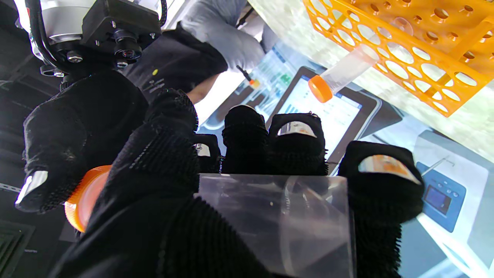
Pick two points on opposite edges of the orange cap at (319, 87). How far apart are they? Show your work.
Actual span ≈ 3.4 cm
Endpoints: (312, 77), (328, 100)
Apparent span = √((328 − 312)² + (100 − 77)²) = 28 px
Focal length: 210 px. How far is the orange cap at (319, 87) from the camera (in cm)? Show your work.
Depth = focal length × actual span ÷ apparent span = 210 × 3.4 ÷ 28 = 25.5 cm
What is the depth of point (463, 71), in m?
0.151
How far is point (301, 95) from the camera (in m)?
0.890
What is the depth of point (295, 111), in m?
0.872
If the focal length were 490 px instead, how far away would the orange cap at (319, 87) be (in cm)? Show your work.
Depth = focal length × actual span ÷ apparent span = 490 × 3.4 ÷ 28 = 59.5 cm
